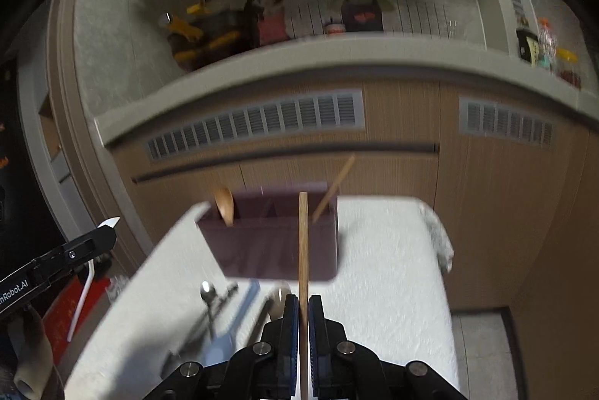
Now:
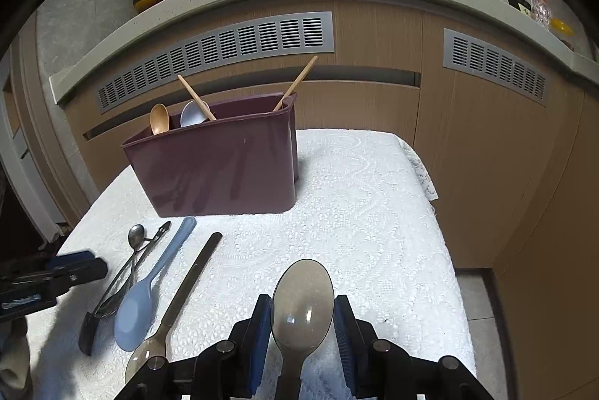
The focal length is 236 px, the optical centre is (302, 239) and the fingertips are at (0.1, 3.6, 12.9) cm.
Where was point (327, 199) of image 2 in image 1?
[360, 271]
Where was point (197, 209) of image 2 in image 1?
[259, 273]
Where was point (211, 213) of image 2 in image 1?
[270, 277]
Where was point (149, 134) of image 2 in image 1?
[217, 214]
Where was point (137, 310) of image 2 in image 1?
[222, 355]
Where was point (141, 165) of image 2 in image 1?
[213, 242]
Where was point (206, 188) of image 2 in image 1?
[265, 255]
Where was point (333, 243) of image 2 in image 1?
[364, 308]
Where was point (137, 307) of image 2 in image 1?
[222, 353]
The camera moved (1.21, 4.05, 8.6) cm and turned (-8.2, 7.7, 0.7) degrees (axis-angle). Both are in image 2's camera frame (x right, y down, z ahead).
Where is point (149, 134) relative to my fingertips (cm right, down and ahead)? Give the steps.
Match in image 1: (217, 214)
Lens distortion: too large to triangulate
Depth ≈ 22.2 cm
Right of the camera ≈ -18.8 cm
Down from the camera ≈ -13.0 cm
Offset = (right, down, depth) − fingertips = (-18.8, -13.0, 22.2) − (0.1, 3.6, 12.9) = (-18.9, -16.6, 9.3) cm
Between the fingers? no
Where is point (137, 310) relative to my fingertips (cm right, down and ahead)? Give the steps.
Match in image 1: (222, 355)
Lens distortion: too large to triangulate
Depth ≈ 15.1 cm
Right of the camera ≈ -13.5 cm
Down from the camera ≈ 5.8 cm
Offset = (right, down, depth) − fingertips = (-13.5, 5.8, 15.1) − (0.1, 3.6, 12.9) = (-13.6, 2.2, 2.2) cm
Between the fingers? no
